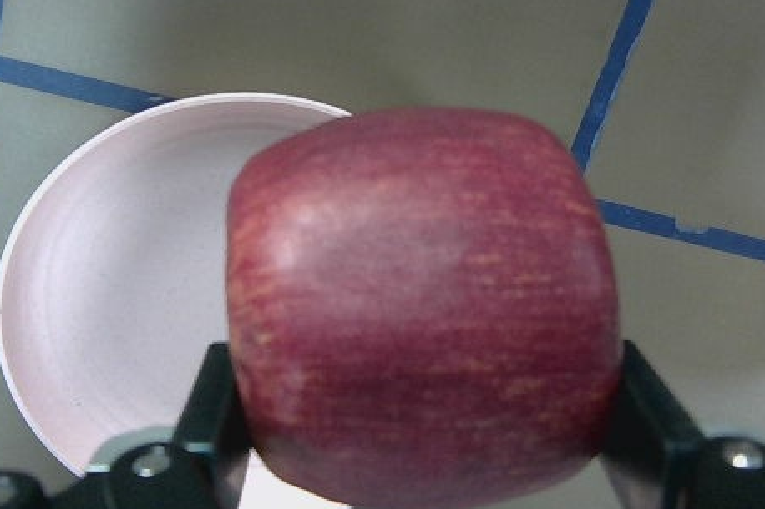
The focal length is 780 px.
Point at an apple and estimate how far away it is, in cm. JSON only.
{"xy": [426, 342], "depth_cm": 12.0}
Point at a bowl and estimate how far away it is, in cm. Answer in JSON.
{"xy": [111, 269], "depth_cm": 32.4}
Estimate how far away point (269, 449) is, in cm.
13.4
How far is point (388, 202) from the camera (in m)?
0.125
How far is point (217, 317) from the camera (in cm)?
33.9
